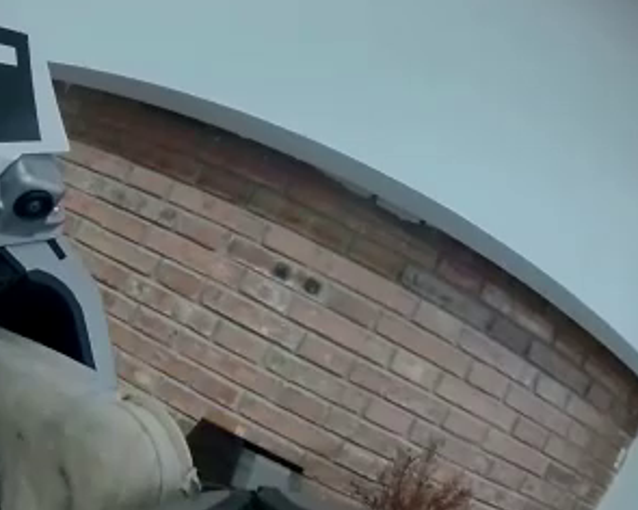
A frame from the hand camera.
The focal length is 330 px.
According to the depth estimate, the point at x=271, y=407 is 0.64 m from the camera.
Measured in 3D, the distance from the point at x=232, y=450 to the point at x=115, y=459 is 0.60 m.
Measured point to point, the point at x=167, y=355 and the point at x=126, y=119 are 0.61 m apart.
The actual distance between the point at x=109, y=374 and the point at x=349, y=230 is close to 0.63 m.
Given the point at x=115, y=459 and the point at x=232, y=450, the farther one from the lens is the point at x=232, y=450.
